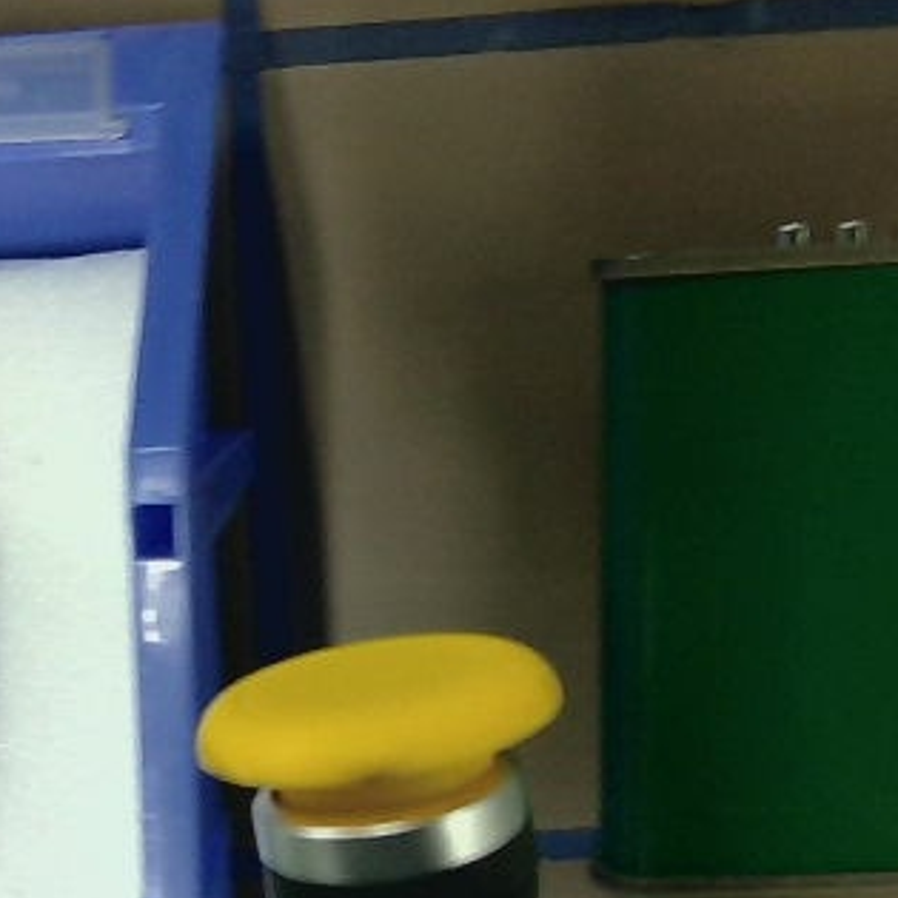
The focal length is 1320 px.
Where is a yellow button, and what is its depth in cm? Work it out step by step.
Location: (380, 731)
Edges: (201, 751), (561, 707)
Size in pixels = sqrt((561 - 201)**2 + (751 - 707)**2) = 363 px
Real size ~ 4.2 cm
Depth = focal length * real size / size in pixels = 1320 * 4.2 / 363 = 15.3 cm
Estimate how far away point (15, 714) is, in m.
0.37
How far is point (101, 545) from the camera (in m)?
0.36
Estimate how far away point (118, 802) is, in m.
0.38
